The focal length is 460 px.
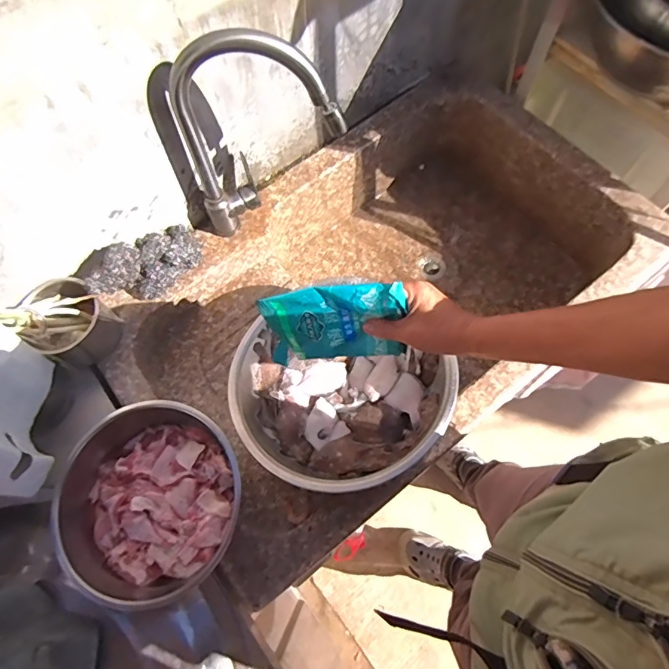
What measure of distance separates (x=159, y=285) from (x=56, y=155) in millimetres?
239

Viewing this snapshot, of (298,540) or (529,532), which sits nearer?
(529,532)

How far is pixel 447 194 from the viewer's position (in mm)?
1020

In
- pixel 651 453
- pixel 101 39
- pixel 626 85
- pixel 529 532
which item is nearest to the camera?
pixel 651 453

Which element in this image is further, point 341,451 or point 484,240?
point 484,240

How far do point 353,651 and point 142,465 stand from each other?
92.1cm

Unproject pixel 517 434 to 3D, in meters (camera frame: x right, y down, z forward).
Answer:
(0.528, 0.289, 1.326)

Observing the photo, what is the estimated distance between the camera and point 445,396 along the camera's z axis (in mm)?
601

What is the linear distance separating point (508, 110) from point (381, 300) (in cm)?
59.7

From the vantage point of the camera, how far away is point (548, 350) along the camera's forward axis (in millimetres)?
437

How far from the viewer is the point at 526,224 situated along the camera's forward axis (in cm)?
96.5

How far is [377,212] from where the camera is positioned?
1.008 metres

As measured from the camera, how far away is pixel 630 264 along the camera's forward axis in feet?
2.390

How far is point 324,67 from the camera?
70.9cm

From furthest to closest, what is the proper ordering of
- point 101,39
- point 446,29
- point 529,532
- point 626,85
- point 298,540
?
1. point 446,29
2. point 626,85
3. point 298,540
4. point 101,39
5. point 529,532

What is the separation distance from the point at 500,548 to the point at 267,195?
0.655 meters

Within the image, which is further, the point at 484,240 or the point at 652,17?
the point at 484,240

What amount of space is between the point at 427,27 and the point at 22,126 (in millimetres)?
665

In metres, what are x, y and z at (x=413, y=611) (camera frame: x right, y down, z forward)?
(0.206, 0.720, 1.197)

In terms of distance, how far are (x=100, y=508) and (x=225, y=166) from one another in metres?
0.536

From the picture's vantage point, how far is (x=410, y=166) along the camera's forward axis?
1029mm

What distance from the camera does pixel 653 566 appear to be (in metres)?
0.234

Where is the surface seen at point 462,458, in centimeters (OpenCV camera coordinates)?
(34.6, 33.6, 124.7)
